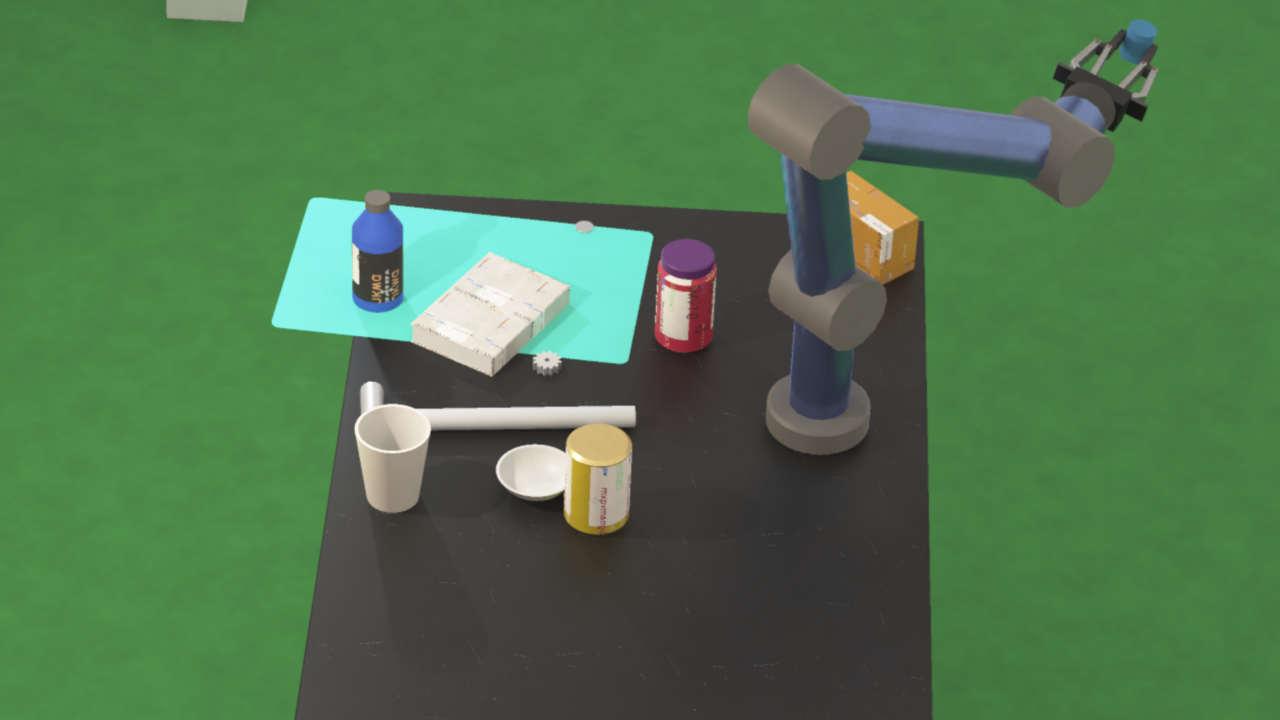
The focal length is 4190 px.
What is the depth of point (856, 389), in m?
4.925
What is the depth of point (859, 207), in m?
5.128
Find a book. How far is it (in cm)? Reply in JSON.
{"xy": [490, 314], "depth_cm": 502.1}
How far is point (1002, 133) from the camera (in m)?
4.704
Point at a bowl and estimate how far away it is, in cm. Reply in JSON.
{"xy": [533, 472], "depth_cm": 483.5}
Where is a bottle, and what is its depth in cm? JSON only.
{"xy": [377, 256], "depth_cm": 500.6}
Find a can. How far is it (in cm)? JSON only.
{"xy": [597, 479], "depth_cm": 470.3}
